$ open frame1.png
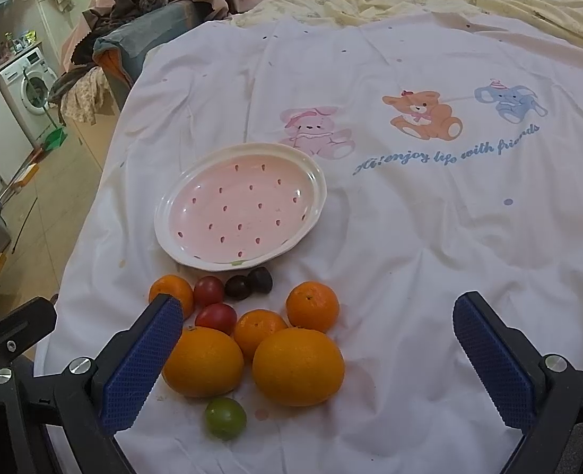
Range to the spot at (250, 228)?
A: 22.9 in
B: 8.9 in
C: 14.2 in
C
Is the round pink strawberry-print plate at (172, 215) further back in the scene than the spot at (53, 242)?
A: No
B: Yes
A
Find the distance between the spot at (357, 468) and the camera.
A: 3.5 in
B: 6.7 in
B
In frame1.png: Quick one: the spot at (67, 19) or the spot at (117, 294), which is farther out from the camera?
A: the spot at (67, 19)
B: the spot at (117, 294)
A
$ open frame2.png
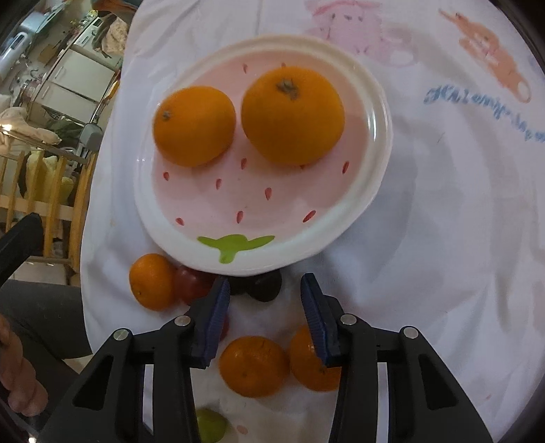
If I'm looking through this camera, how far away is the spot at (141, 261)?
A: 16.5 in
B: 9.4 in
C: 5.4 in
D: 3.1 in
C
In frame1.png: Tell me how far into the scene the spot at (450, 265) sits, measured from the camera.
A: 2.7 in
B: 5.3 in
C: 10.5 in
C
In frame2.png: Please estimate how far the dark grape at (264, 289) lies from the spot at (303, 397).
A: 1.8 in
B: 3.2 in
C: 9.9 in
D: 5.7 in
B
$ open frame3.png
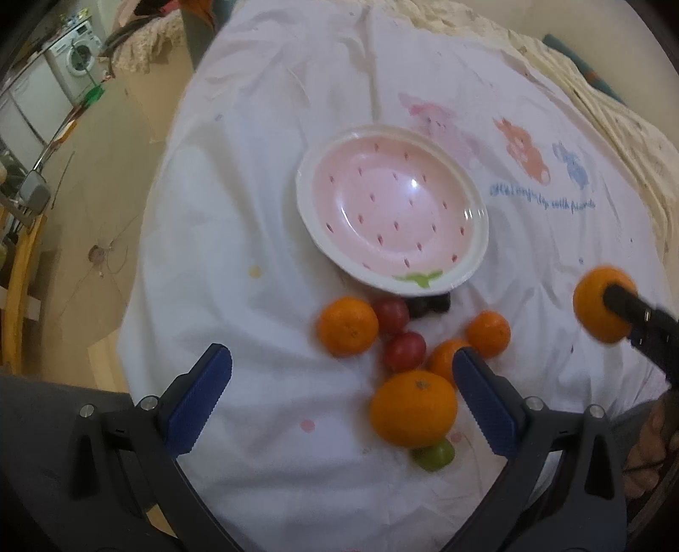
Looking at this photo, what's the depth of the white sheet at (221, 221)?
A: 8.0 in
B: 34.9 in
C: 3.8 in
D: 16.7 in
A
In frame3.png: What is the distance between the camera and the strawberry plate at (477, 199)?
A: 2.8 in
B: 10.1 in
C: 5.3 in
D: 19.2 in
B
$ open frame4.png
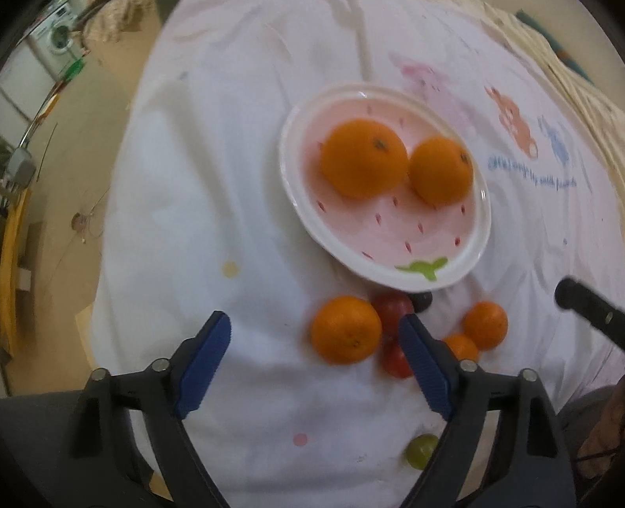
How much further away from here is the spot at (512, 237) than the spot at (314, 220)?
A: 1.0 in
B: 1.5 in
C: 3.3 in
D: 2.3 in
B
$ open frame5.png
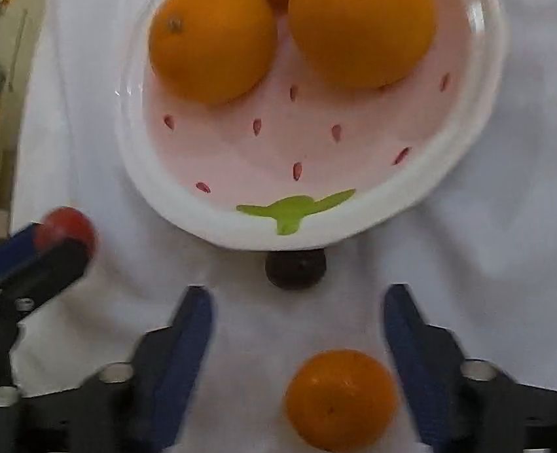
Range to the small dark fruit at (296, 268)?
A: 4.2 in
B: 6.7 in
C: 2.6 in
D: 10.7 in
B
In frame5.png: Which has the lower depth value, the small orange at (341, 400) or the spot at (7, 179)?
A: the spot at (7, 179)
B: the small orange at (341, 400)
B
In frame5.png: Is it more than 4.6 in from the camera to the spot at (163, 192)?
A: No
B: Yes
B
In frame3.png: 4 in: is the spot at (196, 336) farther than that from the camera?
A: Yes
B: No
A
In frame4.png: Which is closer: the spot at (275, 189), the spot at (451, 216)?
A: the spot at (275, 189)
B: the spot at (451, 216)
A
